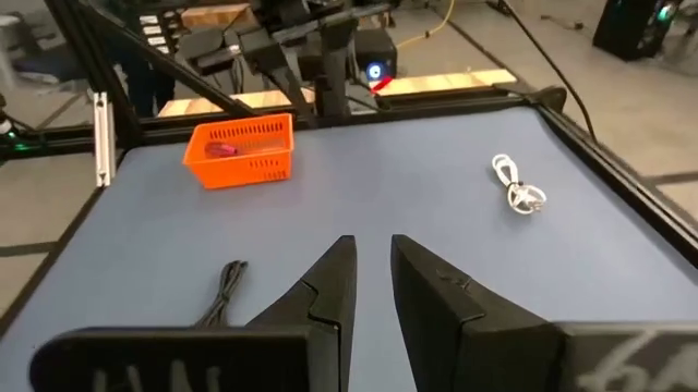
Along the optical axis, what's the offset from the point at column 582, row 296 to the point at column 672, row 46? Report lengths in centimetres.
roughly 239.0 centimeters

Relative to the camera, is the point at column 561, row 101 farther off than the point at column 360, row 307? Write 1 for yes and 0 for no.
1

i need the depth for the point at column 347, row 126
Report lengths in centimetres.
roughly 63.4 centimeters

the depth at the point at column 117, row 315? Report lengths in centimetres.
roughly 36.7 centimeters

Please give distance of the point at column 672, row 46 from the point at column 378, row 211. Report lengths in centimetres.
roughly 357.5 centimeters

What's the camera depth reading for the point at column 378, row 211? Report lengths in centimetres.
roughly 46.0 centimeters

